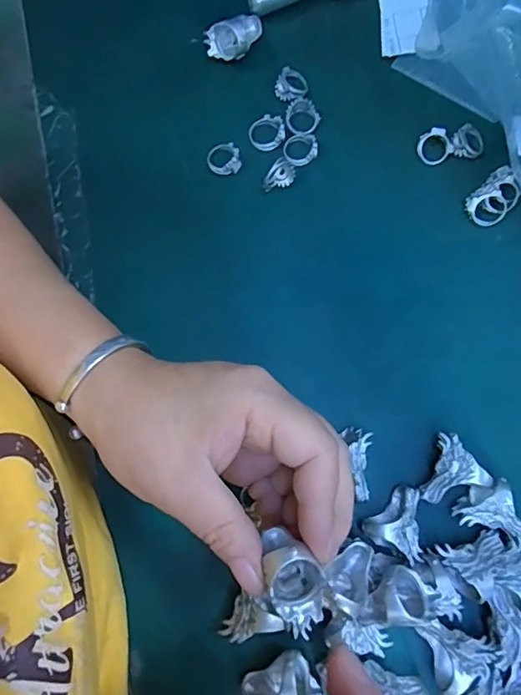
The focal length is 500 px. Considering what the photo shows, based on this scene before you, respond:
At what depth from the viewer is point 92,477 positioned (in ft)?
0.940

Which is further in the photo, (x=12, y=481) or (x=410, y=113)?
(x=410, y=113)

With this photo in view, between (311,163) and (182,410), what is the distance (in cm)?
20.7

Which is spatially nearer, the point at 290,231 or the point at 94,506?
the point at 94,506

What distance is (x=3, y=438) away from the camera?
7.34 inches

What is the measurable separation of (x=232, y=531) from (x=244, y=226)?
0.653 ft

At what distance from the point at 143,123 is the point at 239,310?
0.149 m

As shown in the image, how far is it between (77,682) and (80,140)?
309 millimetres

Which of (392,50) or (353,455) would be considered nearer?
(353,455)

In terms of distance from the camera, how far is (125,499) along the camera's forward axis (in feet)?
0.944

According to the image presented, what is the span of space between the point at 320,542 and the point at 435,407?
0.455 feet

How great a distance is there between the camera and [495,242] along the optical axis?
1.050ft

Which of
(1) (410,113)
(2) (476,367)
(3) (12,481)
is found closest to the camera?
(3) (12,481)

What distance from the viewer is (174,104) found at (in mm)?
344

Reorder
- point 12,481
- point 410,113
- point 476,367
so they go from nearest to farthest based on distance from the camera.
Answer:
point 12,481, point 476,367, point 410,113

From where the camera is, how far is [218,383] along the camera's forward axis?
19.8 centimetres

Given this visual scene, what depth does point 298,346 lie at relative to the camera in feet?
0.998

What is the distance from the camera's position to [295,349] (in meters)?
0.304

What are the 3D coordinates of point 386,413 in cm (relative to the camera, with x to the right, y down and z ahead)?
(7.4, 3.8, 29.4)

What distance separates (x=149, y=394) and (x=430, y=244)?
0.694 feet

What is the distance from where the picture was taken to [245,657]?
0.865 feet

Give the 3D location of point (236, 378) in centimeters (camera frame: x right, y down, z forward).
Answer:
(-0.9, 1.2, 19.7)

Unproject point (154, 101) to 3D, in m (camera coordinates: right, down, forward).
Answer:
(-0.073, -0.169, 0.345)
